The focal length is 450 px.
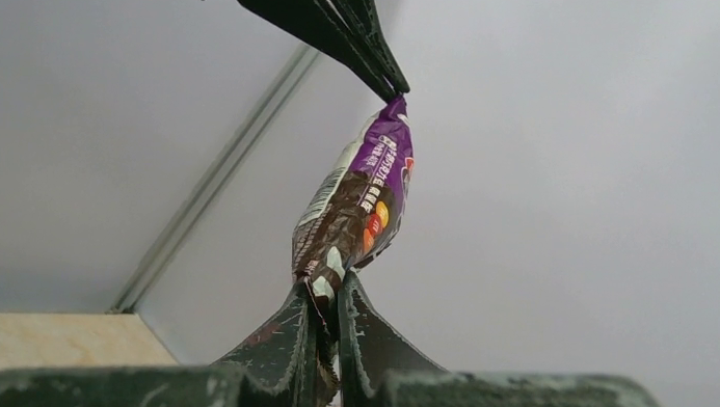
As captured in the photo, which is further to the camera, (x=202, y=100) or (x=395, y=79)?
(x=202, y=100)

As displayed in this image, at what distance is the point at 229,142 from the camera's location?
75.3cm

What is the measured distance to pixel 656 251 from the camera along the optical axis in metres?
0.564

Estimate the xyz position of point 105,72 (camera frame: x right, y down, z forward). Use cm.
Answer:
(-30.5, -15.7, 53.0)

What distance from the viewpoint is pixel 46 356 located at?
0.511 metres

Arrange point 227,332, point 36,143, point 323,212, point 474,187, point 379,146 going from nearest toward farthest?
point 323,212
point 379,146
point 36,143
point 474,187
point 227,332

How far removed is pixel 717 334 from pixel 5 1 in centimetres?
83.5

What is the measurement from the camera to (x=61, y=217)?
0.588 metres

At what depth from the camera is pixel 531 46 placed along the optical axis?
0.671 metres

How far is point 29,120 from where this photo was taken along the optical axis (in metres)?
0.492

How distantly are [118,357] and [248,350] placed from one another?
63.2cm

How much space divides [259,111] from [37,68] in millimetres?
337

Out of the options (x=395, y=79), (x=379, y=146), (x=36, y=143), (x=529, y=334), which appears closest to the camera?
(x=379, y=146)

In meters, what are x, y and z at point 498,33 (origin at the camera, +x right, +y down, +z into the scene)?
(0.208, -0.256, 0.691)

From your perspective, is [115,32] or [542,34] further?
[542,34]

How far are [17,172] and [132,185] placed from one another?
0.511ft

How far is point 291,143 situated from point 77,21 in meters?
0.349

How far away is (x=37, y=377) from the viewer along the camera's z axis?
0.032m

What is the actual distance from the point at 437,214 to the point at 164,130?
41.4 centimetres

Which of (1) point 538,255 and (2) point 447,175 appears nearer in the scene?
(1) point 538,255

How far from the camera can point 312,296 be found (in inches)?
4.61

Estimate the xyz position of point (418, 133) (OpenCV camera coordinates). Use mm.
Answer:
(88, -107, 694)

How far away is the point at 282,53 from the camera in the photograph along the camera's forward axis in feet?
2.435
